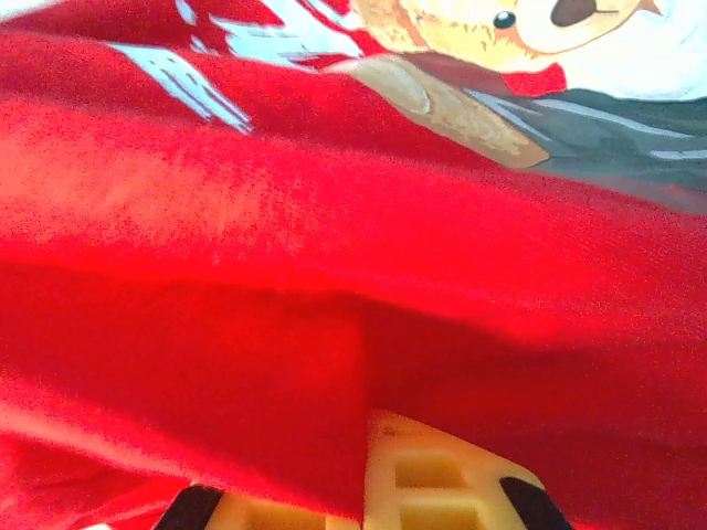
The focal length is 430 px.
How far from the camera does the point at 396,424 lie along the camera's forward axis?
3.19 inches

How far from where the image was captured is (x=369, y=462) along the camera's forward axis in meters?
0.067

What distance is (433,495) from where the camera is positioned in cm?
5.8

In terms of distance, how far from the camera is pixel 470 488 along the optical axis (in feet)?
0.197

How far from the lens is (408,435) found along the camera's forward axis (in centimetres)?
7.6

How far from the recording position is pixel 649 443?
0.335ft

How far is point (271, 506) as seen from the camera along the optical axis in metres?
0.058

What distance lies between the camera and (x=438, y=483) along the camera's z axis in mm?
72

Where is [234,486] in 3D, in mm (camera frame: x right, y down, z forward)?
(-16, 30, 59)

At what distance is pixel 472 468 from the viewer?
0.065 meters

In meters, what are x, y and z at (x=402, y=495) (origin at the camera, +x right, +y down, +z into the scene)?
(0.006, 0.031, 0.059)
